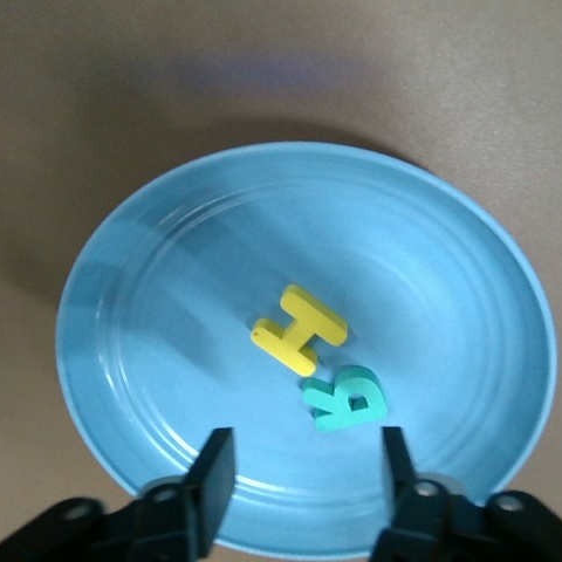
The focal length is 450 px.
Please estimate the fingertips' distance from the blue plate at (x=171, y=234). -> 9.3 centimeters.
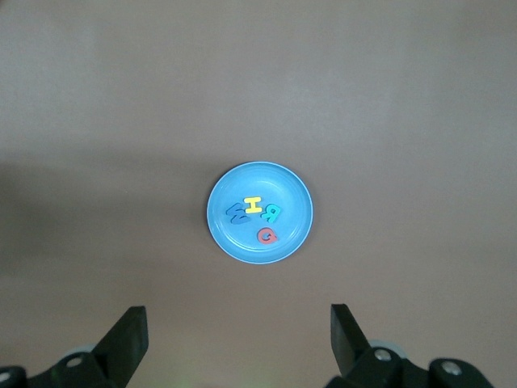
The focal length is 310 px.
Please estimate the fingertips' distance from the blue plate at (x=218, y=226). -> 43.7 centimeters.
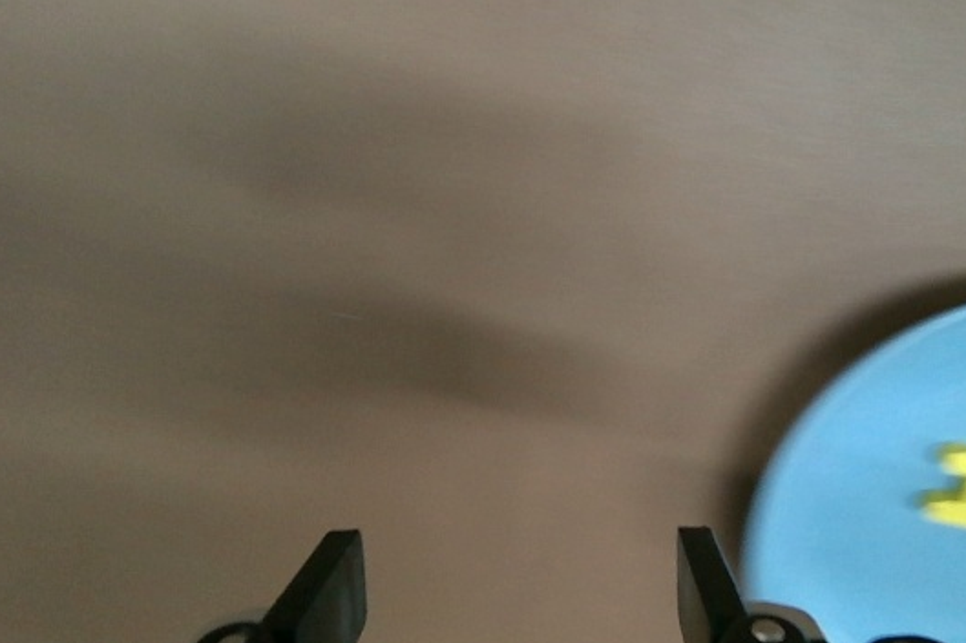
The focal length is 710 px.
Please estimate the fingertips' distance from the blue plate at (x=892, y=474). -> 16.2 centimeters.
